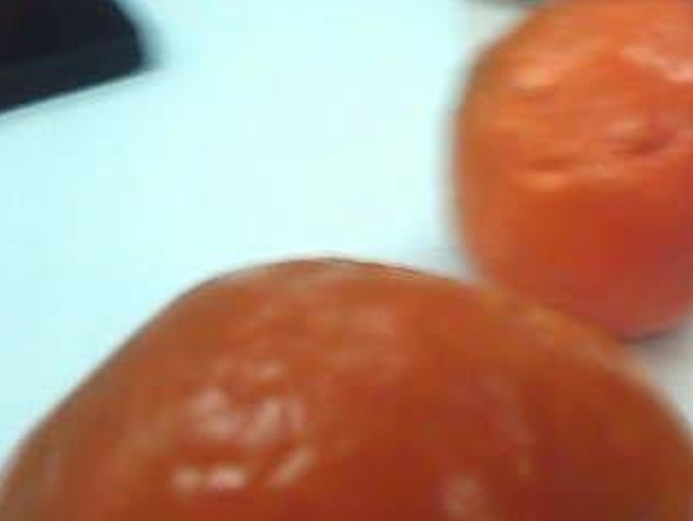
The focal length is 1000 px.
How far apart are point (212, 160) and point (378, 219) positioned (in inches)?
2.23

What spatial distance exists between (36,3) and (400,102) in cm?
13.0

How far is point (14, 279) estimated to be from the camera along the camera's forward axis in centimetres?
26.5

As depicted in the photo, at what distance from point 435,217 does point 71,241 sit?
3.77 inches

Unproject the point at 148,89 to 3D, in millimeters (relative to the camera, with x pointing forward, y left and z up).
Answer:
(330, 61, 54)

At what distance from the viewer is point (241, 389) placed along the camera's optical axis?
73mm

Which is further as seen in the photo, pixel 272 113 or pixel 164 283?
pixel 272 113

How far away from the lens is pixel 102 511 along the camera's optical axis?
0.070 m

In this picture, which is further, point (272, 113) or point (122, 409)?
point (272, 113)

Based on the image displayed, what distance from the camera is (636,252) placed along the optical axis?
0.190m

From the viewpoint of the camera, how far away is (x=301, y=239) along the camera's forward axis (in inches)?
10.54

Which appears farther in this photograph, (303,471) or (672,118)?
(672,118)

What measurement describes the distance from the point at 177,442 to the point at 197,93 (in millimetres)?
265

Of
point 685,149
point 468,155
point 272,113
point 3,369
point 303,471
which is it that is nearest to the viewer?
point 303,471

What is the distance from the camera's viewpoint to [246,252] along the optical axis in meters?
0.266

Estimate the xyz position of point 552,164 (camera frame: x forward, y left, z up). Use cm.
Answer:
(18.9, -3.9, 1.8)

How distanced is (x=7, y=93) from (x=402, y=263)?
0.144 meters

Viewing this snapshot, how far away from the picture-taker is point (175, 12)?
14.52 inches

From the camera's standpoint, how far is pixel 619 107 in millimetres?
186

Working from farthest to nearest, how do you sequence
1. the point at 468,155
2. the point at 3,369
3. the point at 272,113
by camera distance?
the point at 272,113 > the point at 3,369 > the point at 468,155

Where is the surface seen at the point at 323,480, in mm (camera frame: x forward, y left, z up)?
(67, 2, -15)

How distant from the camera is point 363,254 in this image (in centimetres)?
26.1
